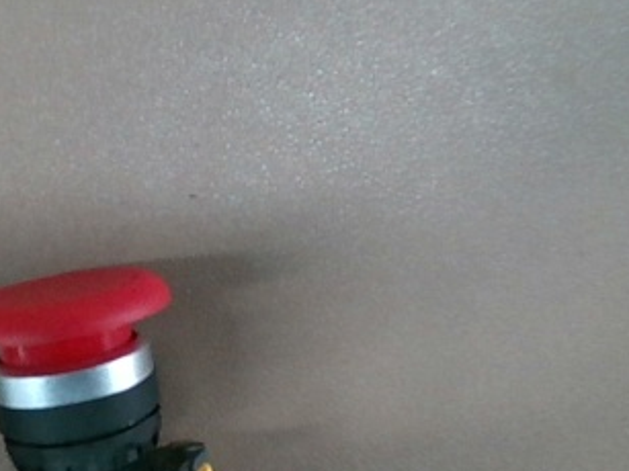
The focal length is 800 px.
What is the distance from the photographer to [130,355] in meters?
0.14

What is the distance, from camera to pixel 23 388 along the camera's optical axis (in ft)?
0.42

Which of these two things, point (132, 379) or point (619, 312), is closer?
point (132, 379)

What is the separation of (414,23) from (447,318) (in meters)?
0.06

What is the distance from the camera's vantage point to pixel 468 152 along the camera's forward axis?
0.16 metres

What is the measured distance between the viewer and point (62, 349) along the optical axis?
133 mm

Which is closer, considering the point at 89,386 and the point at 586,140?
the point at 89,386

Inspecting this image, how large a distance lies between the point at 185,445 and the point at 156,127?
0.06 meters

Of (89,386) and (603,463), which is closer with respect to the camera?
(89,386)

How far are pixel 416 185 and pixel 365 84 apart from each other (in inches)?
0.88

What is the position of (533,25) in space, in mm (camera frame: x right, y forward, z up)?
(42, 164, 41)

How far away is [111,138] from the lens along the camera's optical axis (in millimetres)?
153

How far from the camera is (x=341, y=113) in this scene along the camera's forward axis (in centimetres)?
15.9

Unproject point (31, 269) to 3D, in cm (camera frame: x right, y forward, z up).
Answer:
(-5.6, 15.2, -0.7)

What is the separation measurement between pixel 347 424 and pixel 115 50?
0.289ft

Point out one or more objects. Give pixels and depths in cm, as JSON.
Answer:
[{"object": "red button", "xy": [76, 457], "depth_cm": 13.2}]

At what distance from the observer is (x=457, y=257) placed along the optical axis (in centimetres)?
16.5

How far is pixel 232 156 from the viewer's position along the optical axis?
157mm
